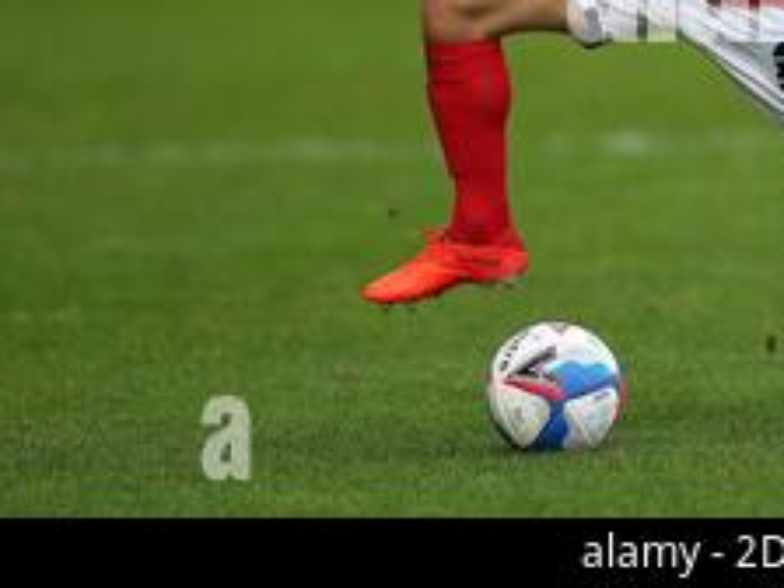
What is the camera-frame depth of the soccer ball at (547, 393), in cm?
1442.2
